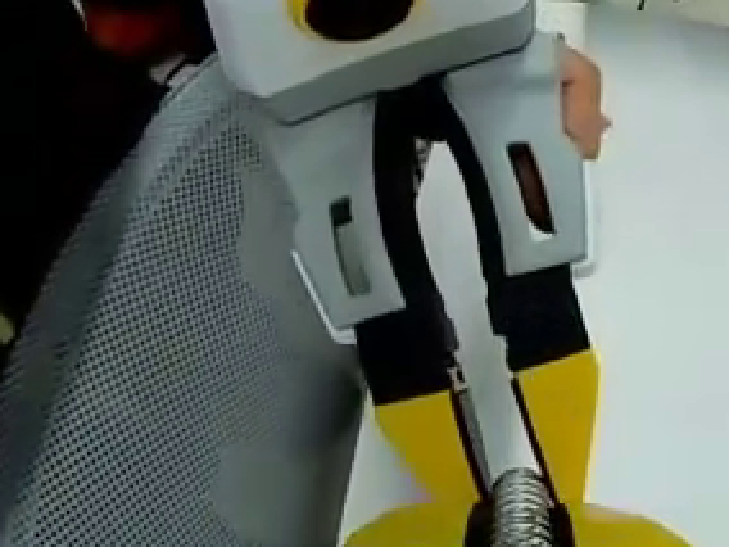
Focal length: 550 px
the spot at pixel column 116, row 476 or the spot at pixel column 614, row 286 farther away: spot at pixel column 614, row 286
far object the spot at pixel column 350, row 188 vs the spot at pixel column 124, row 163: spot at pixel column 124, row 163
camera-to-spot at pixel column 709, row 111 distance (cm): 37.1
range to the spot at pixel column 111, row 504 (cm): 23.2
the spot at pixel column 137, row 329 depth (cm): 25.0
